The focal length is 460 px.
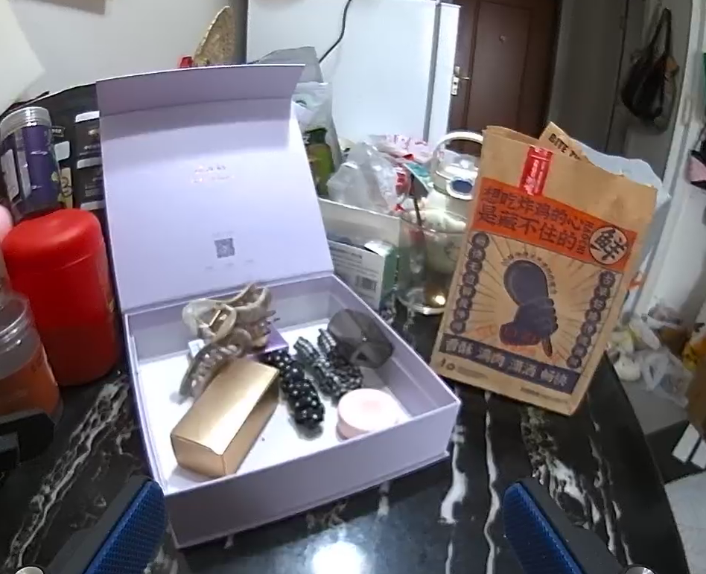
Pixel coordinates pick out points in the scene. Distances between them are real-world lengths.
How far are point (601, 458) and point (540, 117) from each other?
3.875 m

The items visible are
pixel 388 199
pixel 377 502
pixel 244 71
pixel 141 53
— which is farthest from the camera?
pixel 141 53

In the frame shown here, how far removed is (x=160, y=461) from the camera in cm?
31.3

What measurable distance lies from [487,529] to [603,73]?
3.399 m

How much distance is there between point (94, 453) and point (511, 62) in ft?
13.239

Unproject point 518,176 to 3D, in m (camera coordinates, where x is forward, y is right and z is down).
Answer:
(0.340, 0.130, -0.090)

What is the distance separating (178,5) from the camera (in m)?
0.801

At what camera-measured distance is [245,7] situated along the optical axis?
3.713ft

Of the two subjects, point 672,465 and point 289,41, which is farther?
point 672,465

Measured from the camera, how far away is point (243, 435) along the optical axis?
0.315 m

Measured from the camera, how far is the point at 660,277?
1.785m

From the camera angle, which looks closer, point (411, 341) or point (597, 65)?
point (411, 341)

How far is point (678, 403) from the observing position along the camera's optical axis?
1520 millimetres

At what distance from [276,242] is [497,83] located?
3.755m

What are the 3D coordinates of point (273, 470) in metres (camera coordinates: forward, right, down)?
(0.262, -0.049, 0.112)

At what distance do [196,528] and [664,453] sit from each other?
1450 mm

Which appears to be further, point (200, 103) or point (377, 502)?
point (200, 103)

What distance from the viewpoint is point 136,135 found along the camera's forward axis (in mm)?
430

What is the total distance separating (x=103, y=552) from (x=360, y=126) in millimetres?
1111

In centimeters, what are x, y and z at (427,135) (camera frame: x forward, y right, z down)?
(108.8, 18.3, -38.0)

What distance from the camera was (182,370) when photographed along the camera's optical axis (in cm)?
41.2

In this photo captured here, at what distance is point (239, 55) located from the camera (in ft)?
3.605

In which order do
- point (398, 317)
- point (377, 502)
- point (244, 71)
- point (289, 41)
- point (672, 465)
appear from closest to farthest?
point (377, 502) → point (244, 71) → point (398, 317) → point (289, 41) → point (672, 465)
